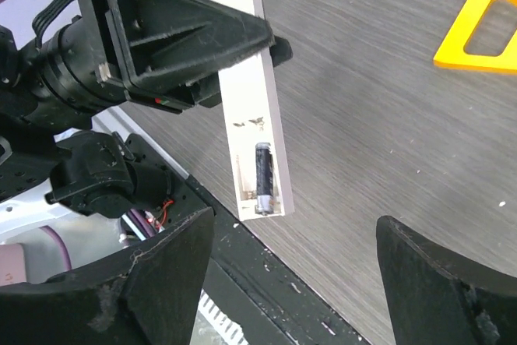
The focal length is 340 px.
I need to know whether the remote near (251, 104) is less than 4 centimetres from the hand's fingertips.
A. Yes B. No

B

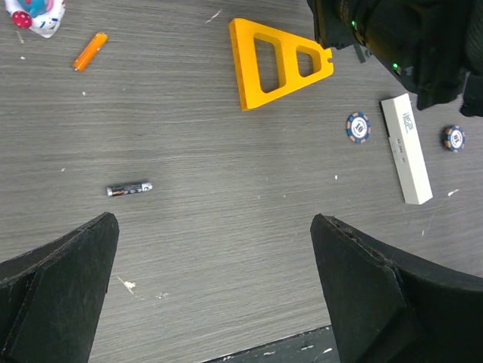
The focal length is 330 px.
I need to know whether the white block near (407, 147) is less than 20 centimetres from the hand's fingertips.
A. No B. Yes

A

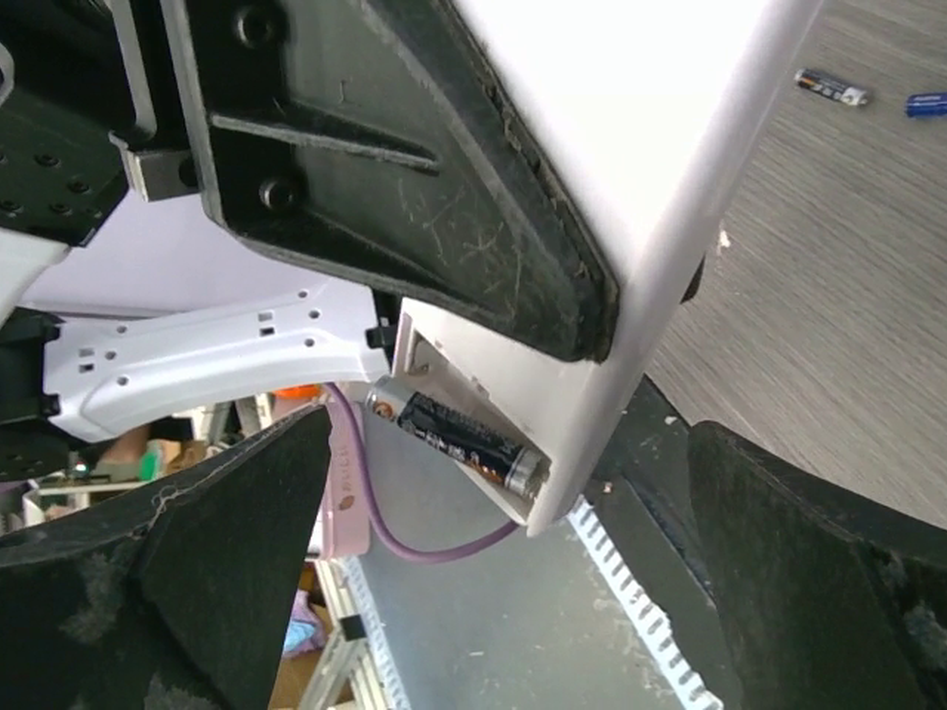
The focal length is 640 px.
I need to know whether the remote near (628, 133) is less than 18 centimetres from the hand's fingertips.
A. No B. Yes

B

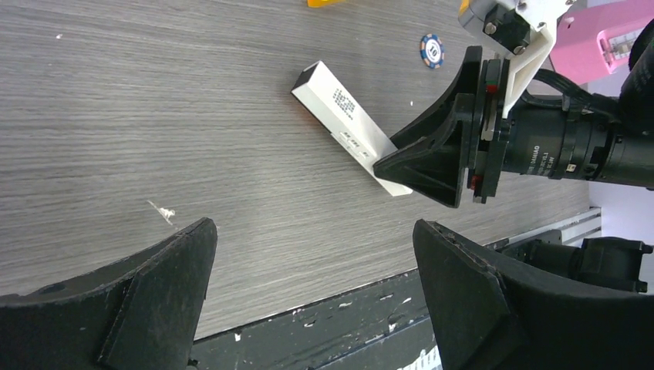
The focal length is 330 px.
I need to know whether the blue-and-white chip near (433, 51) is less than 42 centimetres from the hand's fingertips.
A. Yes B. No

A

